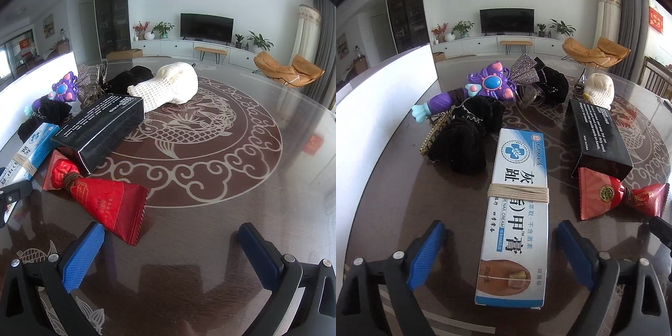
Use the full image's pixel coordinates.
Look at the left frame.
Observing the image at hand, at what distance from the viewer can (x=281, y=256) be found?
0.06 m

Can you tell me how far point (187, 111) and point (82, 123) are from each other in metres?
0.14

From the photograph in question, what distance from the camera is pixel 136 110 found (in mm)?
182

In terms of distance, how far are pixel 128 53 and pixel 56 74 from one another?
2.58 meters

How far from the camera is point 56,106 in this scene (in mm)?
203

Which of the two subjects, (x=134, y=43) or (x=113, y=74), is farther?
(x=134, y=43)

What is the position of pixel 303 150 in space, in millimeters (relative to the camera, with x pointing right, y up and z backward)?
(202, 30, -172)

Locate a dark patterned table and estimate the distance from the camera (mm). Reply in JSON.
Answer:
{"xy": [219, 181], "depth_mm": 140}

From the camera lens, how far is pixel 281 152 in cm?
16.8

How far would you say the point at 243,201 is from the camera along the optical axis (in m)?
0.13

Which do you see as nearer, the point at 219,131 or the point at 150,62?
the point at 219,131

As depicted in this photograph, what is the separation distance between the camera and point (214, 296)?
0.08 metres

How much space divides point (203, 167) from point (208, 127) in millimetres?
67

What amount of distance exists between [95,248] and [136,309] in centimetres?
5.2

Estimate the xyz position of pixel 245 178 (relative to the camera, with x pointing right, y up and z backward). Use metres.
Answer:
(0.076, -0.009, -0.142)

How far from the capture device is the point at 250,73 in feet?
1.33

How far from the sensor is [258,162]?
0.15 metres

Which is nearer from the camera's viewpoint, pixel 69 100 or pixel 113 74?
pixel 69 100
